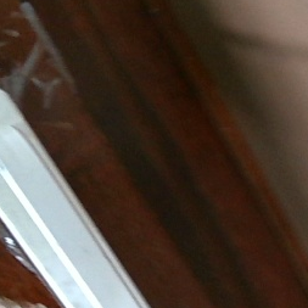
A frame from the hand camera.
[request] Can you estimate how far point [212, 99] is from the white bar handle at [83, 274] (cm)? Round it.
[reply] Approx. 19 centimetres.
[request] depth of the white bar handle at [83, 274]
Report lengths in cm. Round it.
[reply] Approx. 21 centimetres.
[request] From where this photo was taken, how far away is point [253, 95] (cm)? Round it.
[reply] Approx. 33 centimetres.
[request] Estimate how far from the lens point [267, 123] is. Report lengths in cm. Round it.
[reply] Approx. 33 centimetres.
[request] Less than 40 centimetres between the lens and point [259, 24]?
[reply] Yes.
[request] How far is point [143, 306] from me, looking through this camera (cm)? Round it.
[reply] Approx. 22 centimetres.
